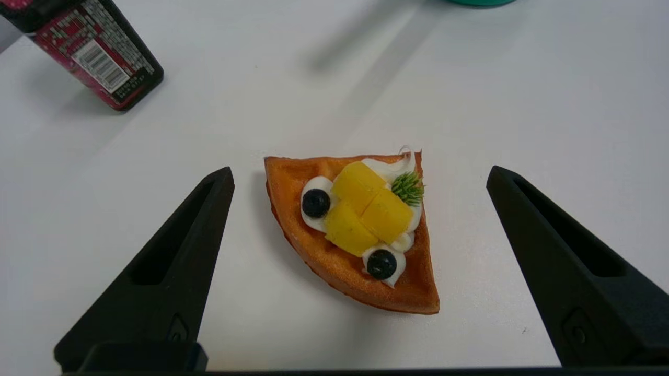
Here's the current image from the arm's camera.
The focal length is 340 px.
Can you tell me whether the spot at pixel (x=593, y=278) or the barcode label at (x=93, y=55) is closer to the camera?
spot at pixel (x=593, y=278)

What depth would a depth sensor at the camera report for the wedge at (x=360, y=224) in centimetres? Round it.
14

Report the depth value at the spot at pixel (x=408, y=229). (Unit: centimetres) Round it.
15

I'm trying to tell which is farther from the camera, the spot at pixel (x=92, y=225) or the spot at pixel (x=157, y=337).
spot at pixel (x=92, y=225)

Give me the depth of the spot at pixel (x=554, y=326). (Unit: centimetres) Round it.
8

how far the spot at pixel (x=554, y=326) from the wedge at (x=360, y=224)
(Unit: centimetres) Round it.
8

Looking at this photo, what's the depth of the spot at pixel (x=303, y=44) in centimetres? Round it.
24

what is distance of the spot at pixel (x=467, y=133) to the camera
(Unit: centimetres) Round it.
21

